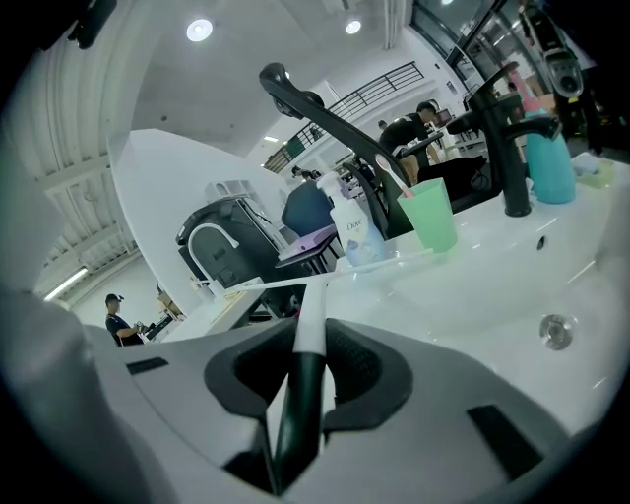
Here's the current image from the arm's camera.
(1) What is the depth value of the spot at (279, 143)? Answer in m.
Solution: I'd say 5.190 meters.
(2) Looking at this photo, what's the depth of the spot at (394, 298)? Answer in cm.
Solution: About 16.4 centimeters.
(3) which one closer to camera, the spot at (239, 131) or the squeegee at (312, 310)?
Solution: Pretty sure it's the squeegee at (312, 310).
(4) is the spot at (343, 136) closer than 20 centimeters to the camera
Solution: no
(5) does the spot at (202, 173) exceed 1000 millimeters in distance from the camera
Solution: yes
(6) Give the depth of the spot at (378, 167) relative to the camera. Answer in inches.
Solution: It's 12.2 inches away.
